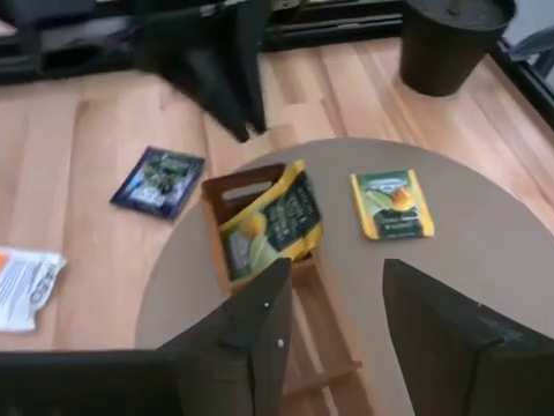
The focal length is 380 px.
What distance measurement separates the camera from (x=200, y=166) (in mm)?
383

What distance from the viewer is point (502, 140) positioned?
1.312 feet

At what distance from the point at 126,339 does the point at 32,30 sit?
0.712 feet

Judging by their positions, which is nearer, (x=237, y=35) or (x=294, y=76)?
(x=237, y=35)

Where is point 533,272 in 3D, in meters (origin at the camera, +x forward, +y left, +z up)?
(0.312, -0.228, -0.057)

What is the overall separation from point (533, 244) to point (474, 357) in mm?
339

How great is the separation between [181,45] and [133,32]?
25 mm

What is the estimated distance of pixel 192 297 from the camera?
1.025 ft

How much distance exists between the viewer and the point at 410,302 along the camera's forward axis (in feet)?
0.274

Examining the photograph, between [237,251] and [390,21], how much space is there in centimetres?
40.2

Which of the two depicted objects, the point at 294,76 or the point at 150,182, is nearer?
the point at 150,182

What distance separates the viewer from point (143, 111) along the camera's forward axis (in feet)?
1.426

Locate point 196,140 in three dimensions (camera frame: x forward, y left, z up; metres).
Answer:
(0.408, 0.084, 0.072)

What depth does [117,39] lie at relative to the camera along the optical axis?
0.210m

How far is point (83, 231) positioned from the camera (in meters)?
0.350

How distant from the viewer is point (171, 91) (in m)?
0.451

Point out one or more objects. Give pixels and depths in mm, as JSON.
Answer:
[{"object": "yellow-green tea sachet", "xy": [270, 225], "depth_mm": 289}]

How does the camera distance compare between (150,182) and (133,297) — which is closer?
(133,297)
